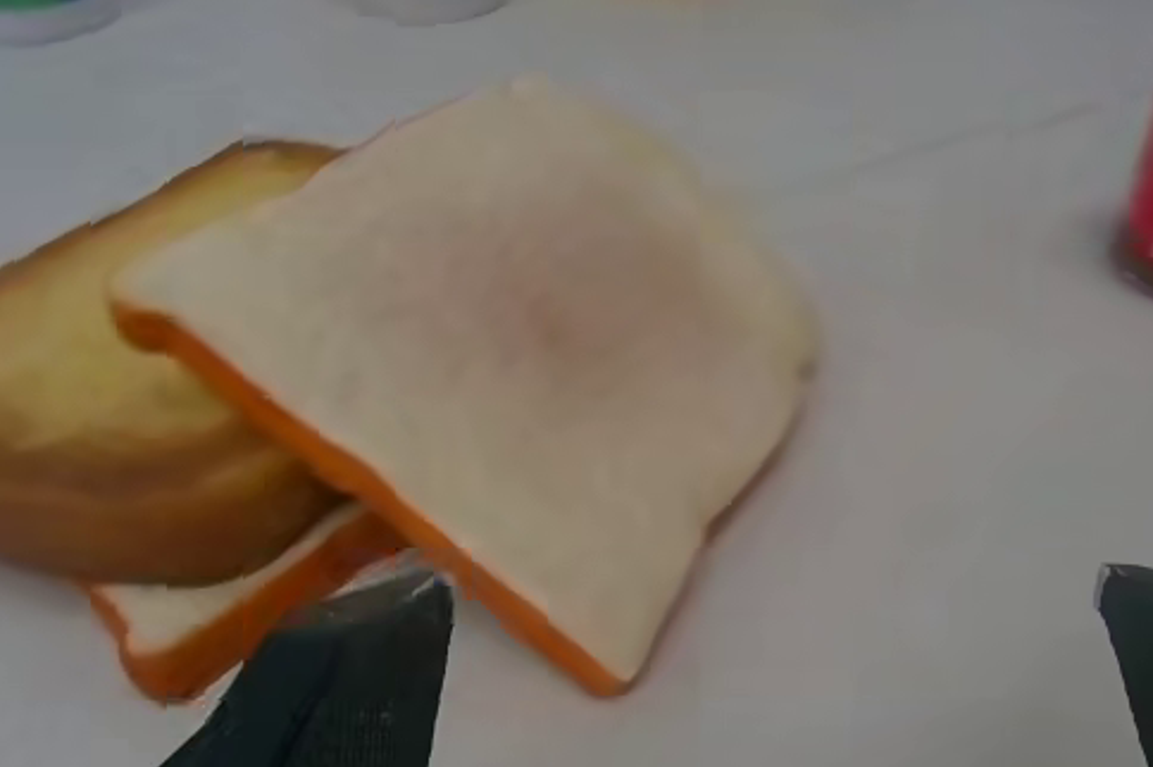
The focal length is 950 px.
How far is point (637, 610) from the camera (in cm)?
17.2
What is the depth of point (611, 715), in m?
0.164
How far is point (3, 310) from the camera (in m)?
0.193
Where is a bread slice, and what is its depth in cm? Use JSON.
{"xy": [513, 332], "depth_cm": 19.0}
